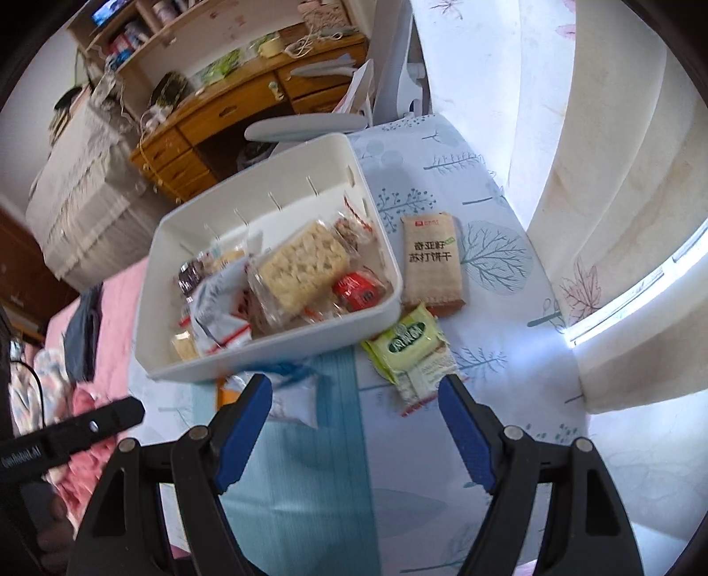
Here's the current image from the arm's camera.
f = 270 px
**How far is the green packet located at (409,341) located from the brown cracker packet located at (432,262) (m)?**
0.093

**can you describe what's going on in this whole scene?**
a two-fingered gripper is hovering over a table with a patterned cloth, where a plastic bin holds wrapped snacks and a few more packets lie around it. behind the table there's a wooden desk and a chair, with pink bedding off to the left. pale curtains hang along the right side.

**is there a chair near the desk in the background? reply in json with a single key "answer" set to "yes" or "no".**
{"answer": "yes"}

**Quick one: depth of the point at (146,304) (m)?**
0.278

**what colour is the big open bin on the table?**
white

**Say the depth of the point at (459,500). (in m)**
0.190

**Between the brown cracker packet located at (432,262) and the point at (162,128), what's closest to the camera?**
brown cracker packet located at (432,262)

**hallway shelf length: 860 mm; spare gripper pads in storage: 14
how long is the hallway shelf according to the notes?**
860 mm

